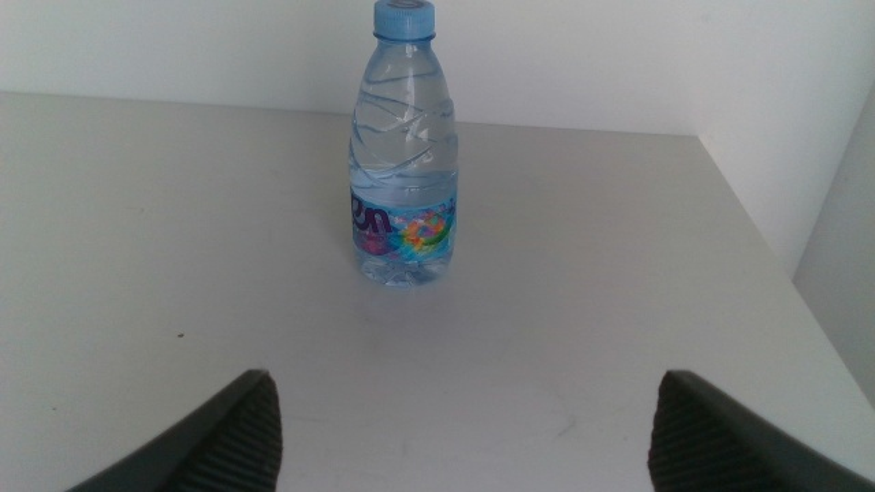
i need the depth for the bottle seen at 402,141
about 33.7cm

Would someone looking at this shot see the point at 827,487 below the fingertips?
yes

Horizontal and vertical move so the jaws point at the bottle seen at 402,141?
left by 2.6cm, up by 1.1cm

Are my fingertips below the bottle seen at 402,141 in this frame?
yes

